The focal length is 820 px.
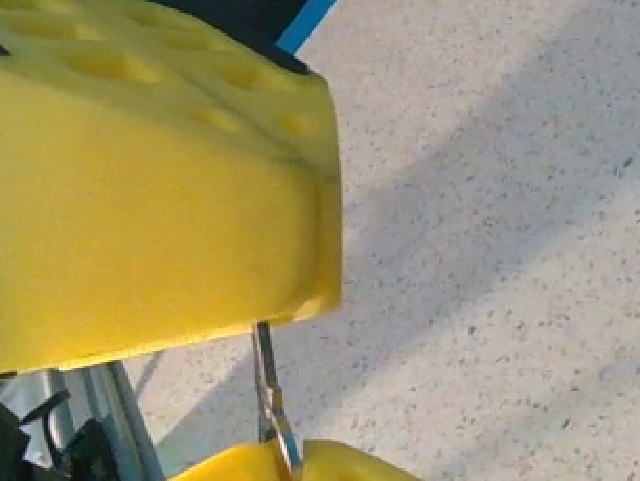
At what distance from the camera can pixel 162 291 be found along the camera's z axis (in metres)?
0.08

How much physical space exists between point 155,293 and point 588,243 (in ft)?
1.05

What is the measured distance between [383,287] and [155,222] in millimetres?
384

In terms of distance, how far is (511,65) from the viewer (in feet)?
1.58

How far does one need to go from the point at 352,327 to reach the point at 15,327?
0.39 metres

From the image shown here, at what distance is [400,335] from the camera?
0.43 m

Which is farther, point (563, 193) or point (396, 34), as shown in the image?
point (396, 34)

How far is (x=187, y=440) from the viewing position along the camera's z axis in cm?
52.0

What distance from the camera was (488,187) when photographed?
440 millimetres

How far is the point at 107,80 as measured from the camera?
8.4cm

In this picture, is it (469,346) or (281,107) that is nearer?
(281,107)

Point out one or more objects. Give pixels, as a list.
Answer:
- key (270, 396)

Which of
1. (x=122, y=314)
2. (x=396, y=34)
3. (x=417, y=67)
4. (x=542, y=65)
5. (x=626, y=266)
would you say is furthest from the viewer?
(x=396, y=34)

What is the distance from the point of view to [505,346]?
1.236ft

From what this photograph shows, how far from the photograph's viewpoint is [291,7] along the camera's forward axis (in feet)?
2.59

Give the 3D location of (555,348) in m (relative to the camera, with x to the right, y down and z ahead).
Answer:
(0.100, 0.045, 0.356)

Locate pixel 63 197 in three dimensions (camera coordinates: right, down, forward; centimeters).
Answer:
(-2.5, -0.4, 7.9)

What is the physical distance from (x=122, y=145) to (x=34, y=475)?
18.42 inches
